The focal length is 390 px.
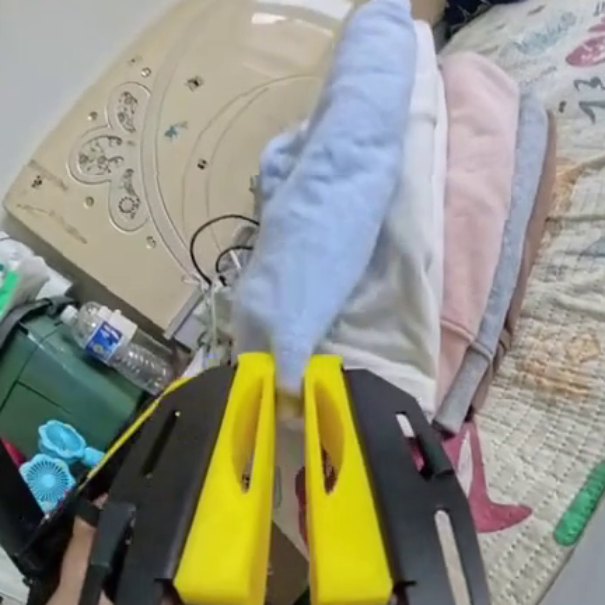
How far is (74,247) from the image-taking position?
982 mm

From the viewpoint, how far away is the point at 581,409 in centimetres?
22.3

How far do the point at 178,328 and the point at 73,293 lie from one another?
323 mm

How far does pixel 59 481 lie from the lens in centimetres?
56.2

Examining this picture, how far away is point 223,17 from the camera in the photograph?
1045mm

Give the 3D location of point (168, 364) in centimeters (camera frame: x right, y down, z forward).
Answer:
(-31.3, 14.0, 88.1)

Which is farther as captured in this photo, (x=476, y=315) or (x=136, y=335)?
(x=136, y=335)

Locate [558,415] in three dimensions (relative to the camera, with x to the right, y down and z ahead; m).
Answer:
(0.181, 0.073, 0.237)

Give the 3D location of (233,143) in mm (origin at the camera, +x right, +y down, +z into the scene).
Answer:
(-185, -440, 1043)

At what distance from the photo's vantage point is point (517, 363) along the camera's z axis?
30.8 cm

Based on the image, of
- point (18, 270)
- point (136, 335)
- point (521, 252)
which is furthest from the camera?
point (136, 335)

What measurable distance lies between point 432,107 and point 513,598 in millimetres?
358

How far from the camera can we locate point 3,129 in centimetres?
91.7

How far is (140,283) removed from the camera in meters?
1.024

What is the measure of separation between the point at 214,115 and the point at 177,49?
261 millimetres

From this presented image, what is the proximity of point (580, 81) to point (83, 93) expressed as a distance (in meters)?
1.193

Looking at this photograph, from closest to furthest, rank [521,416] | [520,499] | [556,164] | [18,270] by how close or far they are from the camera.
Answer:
[520,499]
[521,416]
[556,164]
[18,270]

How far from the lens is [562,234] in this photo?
0.355 metres

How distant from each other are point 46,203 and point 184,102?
0.474m

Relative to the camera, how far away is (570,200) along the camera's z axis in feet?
1.221

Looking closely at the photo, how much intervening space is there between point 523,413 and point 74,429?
2.749ft

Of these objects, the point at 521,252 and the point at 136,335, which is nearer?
the point at 521,252

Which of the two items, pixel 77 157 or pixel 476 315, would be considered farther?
pixel 77 157
